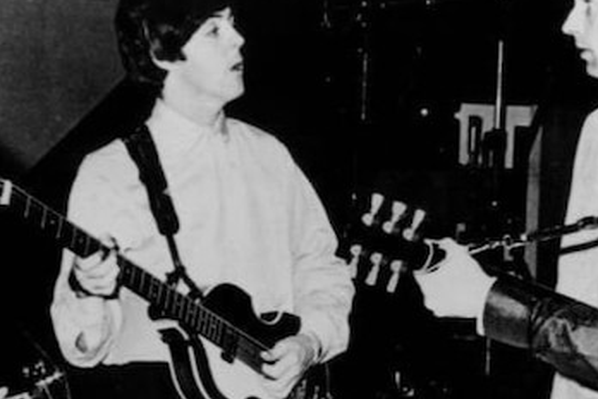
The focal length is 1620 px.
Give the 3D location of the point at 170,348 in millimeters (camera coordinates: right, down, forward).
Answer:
(-285, 331, 3601)

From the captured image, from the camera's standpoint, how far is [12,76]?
8817 millimetres

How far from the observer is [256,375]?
12.0 ft

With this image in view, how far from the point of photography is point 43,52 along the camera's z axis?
8988mm

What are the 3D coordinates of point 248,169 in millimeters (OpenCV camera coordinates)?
(-118, -70, 3793)

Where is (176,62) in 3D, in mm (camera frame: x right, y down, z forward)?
(-282, -313, 3751)

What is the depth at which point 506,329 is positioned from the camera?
9.01ft

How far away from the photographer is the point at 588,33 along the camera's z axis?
3392mm

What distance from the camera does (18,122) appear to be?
350 inches

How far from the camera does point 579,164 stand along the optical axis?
353cm

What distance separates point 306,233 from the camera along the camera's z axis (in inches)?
152

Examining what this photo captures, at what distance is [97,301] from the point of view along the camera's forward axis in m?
3.52
